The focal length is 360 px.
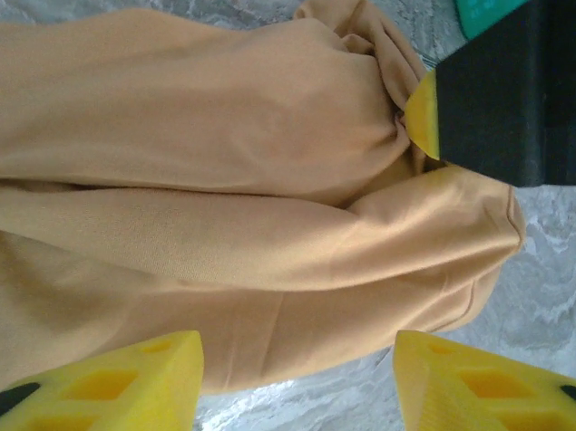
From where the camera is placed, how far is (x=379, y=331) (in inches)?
6.52

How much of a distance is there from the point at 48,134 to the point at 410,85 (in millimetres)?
163

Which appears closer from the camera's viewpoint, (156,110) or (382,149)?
(156,110)

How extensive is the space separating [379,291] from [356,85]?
0.10 metres

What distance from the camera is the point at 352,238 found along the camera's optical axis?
145 millimetres

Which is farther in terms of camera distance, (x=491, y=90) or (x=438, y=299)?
(x=438, y=299)

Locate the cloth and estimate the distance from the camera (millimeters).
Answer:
(226, 180), 139 millimeters

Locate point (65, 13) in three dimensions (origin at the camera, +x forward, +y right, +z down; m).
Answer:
(0.150, -0.094, -0.086)

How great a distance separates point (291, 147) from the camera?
0.16 m

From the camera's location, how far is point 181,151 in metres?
0.14

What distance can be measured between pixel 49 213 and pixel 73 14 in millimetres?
92

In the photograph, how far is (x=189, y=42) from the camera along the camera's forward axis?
0.15 metres

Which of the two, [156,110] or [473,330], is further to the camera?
[473,330]

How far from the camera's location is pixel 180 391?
0.258ft

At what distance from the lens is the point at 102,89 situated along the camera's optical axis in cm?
12.8

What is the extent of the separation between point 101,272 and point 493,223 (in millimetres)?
180

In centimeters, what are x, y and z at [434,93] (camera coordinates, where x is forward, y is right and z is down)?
(14.0, 5.8, -4.8)

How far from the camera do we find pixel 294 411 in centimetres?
19.0
